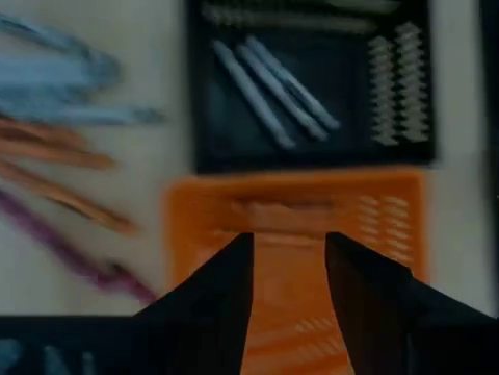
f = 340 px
Prompt: if the hand moves 7.9 centimetres straight ahead, does it still fall short of the orange tray at pixel 364,203
Response: Yes.

Prompt: Could you tell me how far to the left or right the orange tray at pixel 364,203 is from the fingers in centimetres?
Response: right by 6.1

